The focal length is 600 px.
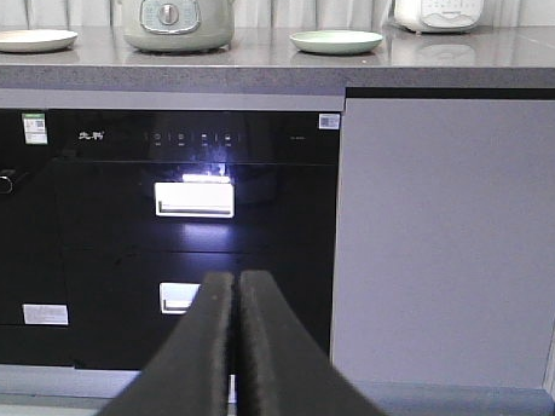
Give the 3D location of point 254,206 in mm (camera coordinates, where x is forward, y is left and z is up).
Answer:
(1232, 45, 3)

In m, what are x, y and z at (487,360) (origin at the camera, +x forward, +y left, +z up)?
(1.374, -0.458, -0.332)

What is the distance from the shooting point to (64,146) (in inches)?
46.55

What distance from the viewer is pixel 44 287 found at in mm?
1315

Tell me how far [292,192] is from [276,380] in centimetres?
114.0

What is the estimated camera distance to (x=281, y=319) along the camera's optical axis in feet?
0.319

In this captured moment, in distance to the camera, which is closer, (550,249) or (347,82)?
(347,82)

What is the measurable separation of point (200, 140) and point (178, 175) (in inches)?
3.53

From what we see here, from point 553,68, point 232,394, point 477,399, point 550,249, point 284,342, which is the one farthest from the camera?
point 477,399

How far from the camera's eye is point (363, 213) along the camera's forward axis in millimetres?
1228

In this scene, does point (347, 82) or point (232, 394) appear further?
point (347, 82)

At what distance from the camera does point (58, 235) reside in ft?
4.140

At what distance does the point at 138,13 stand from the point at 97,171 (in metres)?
0.331

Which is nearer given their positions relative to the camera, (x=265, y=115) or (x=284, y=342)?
(x=284, y=342)

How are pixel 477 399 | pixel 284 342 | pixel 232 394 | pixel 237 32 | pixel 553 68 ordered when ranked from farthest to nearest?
pixel 237 32 → pixel 477 399 → pixel 553 68 → pixel 232 394 → pixel 284 342

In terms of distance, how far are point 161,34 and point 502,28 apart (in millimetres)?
948

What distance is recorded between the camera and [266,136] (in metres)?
1.170

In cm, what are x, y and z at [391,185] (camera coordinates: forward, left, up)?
(120.2, -22.6, 4.5)

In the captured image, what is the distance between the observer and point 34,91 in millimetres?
1134

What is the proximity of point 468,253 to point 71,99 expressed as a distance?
0.855 m

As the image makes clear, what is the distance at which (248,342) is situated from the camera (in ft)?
0.310

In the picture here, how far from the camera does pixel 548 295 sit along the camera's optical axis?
4.266 feet

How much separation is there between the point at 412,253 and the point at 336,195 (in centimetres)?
20.3
